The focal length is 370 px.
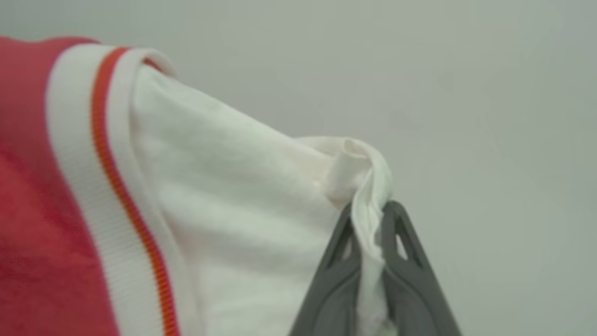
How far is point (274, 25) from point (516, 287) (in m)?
0.397

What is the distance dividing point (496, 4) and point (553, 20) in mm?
61

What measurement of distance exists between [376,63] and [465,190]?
179 millimetres

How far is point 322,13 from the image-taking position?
405 mm

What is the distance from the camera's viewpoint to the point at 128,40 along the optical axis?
0.449m

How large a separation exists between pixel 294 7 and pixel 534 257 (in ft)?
1.268

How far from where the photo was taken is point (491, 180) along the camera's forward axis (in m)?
0.401

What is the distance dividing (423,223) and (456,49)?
0.665 feet

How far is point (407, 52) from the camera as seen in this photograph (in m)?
0.396

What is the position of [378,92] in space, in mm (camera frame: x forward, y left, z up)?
(409, -90, 85)

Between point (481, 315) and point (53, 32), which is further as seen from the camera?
point (53, 32)

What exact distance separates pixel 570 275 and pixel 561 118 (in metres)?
0.179

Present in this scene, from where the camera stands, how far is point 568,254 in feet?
1.185

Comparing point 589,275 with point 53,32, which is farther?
point 53,32

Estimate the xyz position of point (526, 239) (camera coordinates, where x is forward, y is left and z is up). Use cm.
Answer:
(38.4, -26.4, -8.3)

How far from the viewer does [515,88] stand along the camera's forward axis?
37.9 cm

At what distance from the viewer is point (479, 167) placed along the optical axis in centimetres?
40.2

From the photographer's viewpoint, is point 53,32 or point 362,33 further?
point 53,32

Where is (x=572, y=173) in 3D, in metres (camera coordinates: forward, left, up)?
(0.379, -0.319, -0.004)

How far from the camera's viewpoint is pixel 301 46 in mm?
416

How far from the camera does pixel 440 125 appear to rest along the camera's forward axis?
404 millimetres
